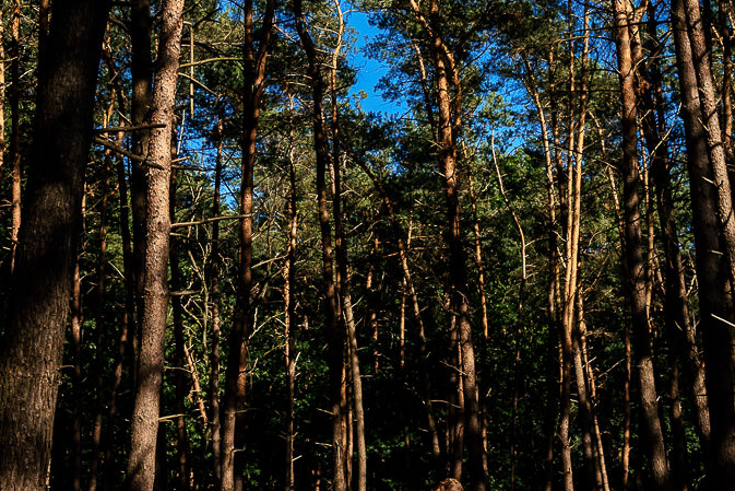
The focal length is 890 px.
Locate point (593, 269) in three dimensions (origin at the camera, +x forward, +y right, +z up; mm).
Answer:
(23785, 6082, -624)

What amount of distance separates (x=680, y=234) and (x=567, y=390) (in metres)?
10.5

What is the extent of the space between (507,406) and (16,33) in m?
20.8

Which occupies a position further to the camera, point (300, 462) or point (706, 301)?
point (300, 462)

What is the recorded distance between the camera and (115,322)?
26.5 meters

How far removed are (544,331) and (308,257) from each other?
8.36 m

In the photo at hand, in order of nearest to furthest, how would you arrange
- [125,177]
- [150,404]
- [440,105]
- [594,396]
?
[150,404]
[125,177]
[440,105]
[594,396]

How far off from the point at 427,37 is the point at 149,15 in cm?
866

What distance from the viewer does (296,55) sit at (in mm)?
18542

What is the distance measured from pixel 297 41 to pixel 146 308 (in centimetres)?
1102

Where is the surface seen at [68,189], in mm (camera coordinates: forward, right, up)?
(5337, -1768, 336)

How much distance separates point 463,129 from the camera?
21.7m

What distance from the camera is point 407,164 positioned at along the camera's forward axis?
21550mm

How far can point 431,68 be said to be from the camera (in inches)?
728

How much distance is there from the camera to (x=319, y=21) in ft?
61.0

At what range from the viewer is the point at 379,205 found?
2452 cm

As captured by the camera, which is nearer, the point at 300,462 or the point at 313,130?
the point at 313,130

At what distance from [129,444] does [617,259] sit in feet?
62.5

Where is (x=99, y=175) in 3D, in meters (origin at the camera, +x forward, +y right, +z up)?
(18.76, -5.57, 1.48)

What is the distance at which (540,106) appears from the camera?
19037 mm

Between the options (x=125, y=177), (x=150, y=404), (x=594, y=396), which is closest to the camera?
(x=150, y=404)

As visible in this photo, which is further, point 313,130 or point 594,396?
point 594,396

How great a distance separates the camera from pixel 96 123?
20.5 m
